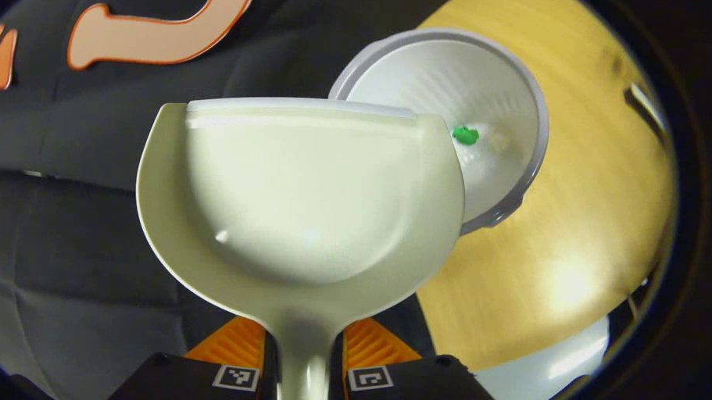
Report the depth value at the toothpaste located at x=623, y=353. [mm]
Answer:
can't see any toothpaste
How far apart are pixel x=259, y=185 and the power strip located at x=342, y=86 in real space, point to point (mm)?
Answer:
not in view
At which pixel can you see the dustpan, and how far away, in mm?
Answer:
x=298, y=202, 136 mm
